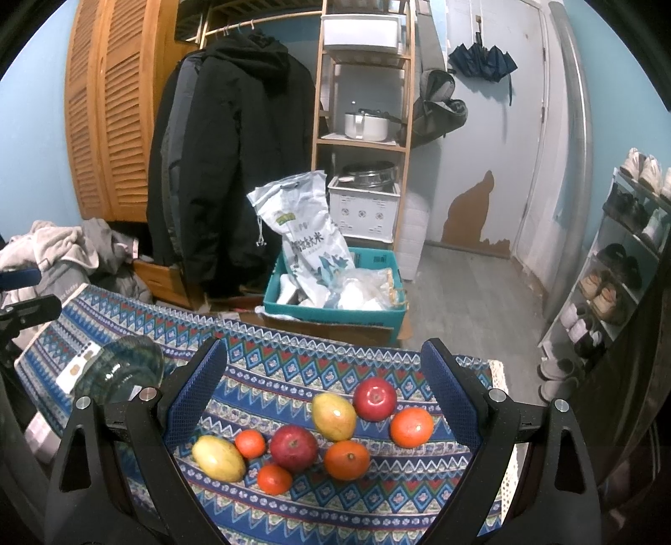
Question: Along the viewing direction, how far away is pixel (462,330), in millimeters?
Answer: 1001 mm.

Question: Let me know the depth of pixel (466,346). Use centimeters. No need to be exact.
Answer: 92 cm.

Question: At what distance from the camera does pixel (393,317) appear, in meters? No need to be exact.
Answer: 0.60 m.

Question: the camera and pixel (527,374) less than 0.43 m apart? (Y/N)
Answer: N.

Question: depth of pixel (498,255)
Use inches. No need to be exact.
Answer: 61 in.

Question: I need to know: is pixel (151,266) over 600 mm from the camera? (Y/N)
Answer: Y.

